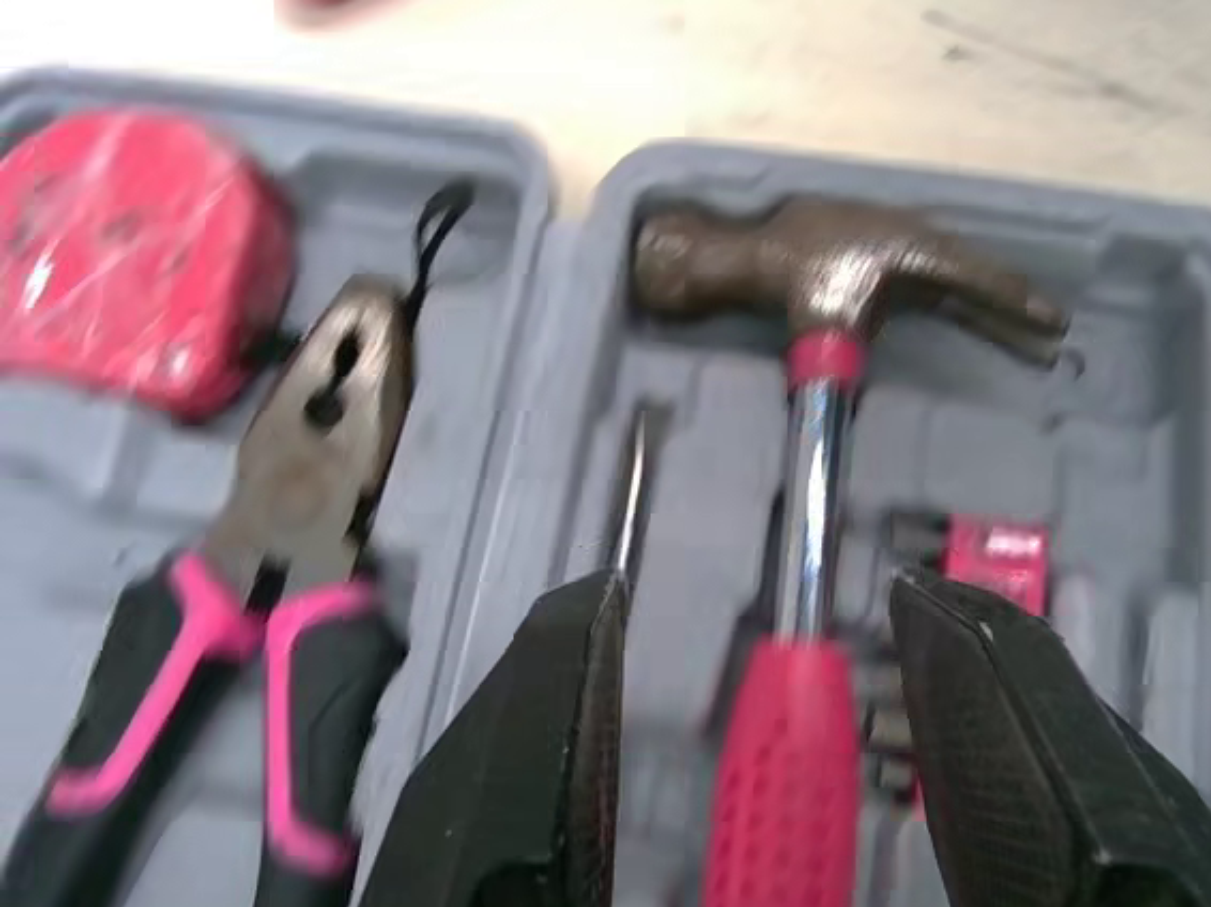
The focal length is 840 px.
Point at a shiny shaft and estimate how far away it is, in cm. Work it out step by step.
Location: (820, 405)
Edge pixels: (804, 638), (822, 379)
Span in pixels = sqrt((822 - 804)**2 + (638 - 379)**2) = 260 px
Physical span ~ 4.4 cm
Depth = focal length * physical span / span in pixels = 840 * 4.4 / 260 = 14.2 cm
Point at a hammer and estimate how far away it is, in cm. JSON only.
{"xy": [829, 262], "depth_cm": 14.6}
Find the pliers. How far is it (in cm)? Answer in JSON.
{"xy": [272, 582], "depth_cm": 14.2}
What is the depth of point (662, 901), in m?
0.129
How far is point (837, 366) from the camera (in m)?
0.142
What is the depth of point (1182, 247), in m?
0.144
